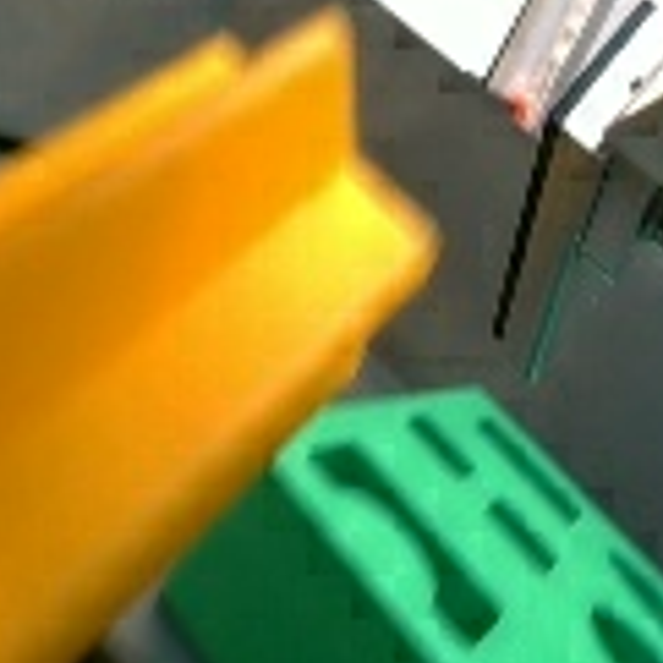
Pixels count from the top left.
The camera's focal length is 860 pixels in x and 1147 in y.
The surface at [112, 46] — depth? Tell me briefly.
Roughly 19.5 inches from the viewpoint.

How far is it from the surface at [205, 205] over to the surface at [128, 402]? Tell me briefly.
Around 0.9 inches, point to point.

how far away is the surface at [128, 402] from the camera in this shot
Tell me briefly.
Close to 4.3 inches.

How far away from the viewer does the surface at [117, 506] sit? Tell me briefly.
I'd say 4.0 inches.

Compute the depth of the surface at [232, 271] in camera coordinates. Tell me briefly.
4.8 inches from the camera.

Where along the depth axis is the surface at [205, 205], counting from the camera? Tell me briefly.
Maybe 4.7 inches.

